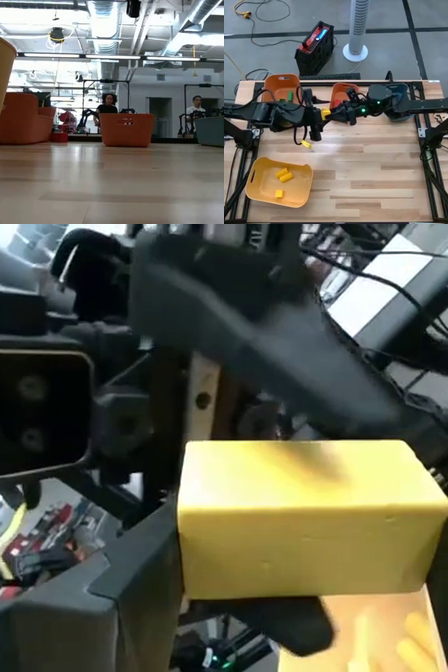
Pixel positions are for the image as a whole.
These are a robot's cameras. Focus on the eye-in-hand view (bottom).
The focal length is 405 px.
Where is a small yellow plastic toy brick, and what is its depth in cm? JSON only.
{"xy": [310, 516], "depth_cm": 9.4}
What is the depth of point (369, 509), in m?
0.094
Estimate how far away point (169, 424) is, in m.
0.153
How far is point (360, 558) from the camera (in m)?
0.099
